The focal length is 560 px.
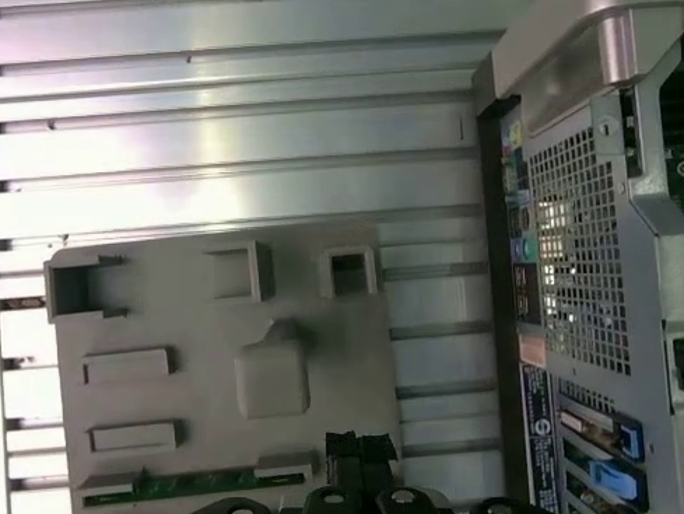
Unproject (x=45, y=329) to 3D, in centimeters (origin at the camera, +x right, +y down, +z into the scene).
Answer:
(-19.8, 4.8, 36.2)

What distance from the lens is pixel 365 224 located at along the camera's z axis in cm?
36.9

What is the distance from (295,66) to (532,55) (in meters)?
0.164

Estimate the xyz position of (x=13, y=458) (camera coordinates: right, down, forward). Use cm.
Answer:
(-21.8, 13.4, 35.9)

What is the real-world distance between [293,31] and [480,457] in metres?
0.315

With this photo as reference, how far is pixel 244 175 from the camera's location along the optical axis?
370 millimetres

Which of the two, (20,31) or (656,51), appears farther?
(20,31)

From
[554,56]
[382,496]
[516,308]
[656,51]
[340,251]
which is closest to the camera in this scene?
[382,496]

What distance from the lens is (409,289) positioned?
1.230ft

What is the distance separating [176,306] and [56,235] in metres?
0.096

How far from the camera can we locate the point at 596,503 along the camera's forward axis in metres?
0.313

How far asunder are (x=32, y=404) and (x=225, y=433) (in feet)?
0.430

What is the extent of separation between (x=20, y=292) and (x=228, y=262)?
143 mm

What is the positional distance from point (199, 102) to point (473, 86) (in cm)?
18.3

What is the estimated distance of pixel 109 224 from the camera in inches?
14.35

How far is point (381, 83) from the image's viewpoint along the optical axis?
1.235ft

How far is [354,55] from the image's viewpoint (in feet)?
1.233

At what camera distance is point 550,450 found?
1.177ft

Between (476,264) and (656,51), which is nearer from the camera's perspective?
(656,51)

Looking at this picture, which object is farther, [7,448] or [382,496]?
[7,448]

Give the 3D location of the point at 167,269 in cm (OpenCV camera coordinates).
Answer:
(-11.5, 0.8, 35.9)

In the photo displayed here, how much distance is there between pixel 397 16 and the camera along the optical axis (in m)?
0.377

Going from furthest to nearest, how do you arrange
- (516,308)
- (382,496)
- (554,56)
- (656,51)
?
(516,308)
(554,56)
(656,51)
(382,496)
